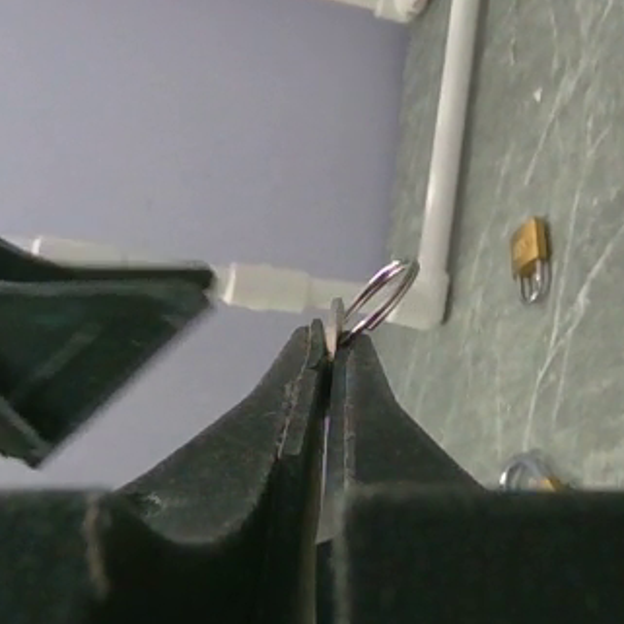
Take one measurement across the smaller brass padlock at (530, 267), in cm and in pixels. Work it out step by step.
True size ≈ 5.8 cm
Edges: (530, 218), (530, 302)
Apparent size = 302 − 218 = 84 px
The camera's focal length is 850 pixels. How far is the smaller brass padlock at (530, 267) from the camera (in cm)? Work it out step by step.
Depth = focal length × true size ÷ apparent size = 850 × 5.8 ÷ 84 = 58.7 cm
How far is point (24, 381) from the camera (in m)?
0.308
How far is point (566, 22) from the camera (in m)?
0.610
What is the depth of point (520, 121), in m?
0.651
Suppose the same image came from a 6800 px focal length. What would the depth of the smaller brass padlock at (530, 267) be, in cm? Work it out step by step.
Depth = focal length × true size ÷ apparent size = 6800 × 5.8 ÷ 84 = 469.5 cm
